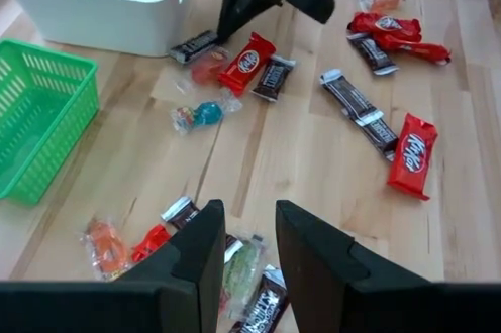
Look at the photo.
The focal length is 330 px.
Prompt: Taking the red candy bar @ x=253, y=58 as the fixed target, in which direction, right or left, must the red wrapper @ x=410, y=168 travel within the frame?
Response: left

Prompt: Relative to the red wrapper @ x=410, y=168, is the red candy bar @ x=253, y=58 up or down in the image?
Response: up

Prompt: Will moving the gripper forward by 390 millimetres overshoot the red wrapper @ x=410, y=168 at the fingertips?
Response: yes

